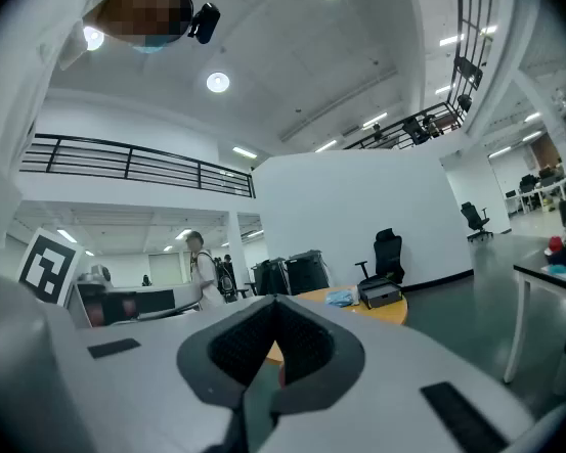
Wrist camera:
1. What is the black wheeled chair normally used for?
Sitting at a desk
2. Does pixel (312,193) sit beyond the 20 ft mark from the camera?
no
3. What's the camera depth reading for pixel (192,150)?
10.2 ft
4. How far is the box at (380,289) from where the picture was taken?
2.6 ft
5. Order pixel (352,195) and pixel (183,146) by distance to the camera: which is closest?
pixel (352,195)
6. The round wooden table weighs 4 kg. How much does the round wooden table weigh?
The round wooden table weighs 4 kg.
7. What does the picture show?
A wide-angle view of a bright, white-walled office with an upper level, office chairs, tables and a person standing to the left, seen past a dark gripper.
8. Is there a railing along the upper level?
Yes, a black one
